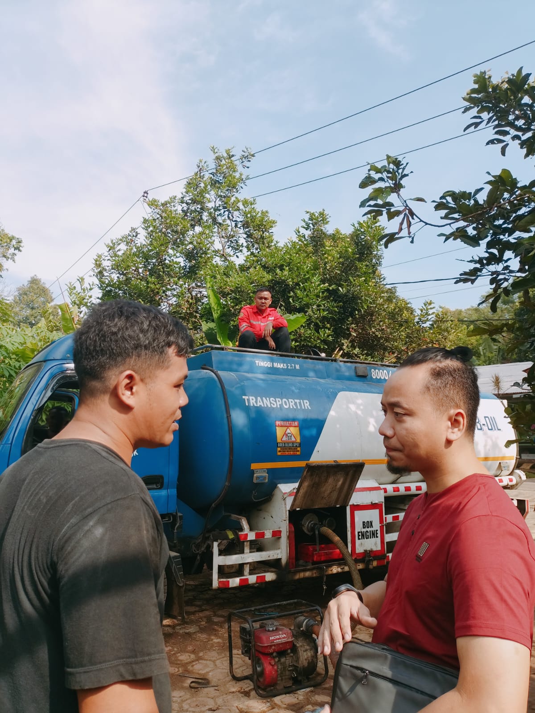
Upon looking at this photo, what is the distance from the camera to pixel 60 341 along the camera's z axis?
209 inches

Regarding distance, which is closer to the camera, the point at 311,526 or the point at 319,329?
the point at 311,526

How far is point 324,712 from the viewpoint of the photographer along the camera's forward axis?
1437 mm

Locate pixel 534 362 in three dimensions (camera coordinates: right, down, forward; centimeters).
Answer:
(161, 4, 337)

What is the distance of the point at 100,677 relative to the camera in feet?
3.31

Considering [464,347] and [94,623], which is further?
[464,347]

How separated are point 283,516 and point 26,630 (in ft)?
16.2

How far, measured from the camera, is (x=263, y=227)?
17156 mm

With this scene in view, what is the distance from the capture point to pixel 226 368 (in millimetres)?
6344

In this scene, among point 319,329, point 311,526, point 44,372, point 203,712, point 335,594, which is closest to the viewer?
point 335,594

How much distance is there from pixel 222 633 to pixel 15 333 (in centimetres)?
676

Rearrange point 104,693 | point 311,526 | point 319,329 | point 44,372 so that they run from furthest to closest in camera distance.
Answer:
point 319,329 > point 311,526 > point 44,372 > point 104,693

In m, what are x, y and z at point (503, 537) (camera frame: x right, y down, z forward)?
(0.57, 0.44, 1.35)

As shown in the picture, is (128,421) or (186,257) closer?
(128,421)

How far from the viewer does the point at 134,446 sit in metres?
1.43

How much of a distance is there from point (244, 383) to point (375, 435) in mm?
1881

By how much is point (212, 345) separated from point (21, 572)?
203 inches

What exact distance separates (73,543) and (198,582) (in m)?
7.18

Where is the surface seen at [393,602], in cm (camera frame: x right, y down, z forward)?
(36, 71, 162)

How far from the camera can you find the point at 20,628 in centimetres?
112

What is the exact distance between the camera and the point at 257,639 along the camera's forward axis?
421cm

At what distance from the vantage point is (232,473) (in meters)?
5.77

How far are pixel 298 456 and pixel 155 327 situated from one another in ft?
16.3
